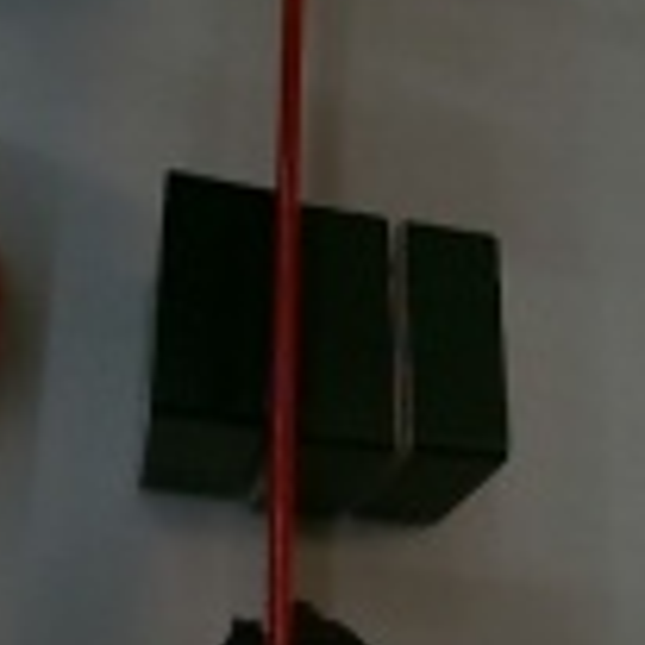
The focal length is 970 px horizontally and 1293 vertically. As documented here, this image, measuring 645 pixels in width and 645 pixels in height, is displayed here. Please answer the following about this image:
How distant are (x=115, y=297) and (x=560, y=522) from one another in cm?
9.0

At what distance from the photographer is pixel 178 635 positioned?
6.29 inches

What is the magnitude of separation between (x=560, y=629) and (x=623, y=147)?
87 millimetres

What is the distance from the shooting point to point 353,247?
15.3 cm

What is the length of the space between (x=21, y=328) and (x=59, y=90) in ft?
0.126

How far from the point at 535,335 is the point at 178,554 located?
0.082 metres

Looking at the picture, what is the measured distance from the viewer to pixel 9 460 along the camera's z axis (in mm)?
162

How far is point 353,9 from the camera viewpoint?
21.3 centimetres

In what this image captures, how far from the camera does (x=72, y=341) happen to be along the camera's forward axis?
0.172m

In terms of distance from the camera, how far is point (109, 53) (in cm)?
19.3

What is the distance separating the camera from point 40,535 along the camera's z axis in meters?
0.160

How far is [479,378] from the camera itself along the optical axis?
0.498ft

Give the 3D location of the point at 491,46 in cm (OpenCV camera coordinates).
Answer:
(3.7, -4.5, 22.4)

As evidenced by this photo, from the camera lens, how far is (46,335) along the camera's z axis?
0.171 meters

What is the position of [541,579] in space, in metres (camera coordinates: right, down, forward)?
(0.041, 0.036, 0.182)

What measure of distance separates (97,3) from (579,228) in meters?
0.106

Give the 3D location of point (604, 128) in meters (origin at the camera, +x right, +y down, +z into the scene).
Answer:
(0.062, -0.032, 0.226)
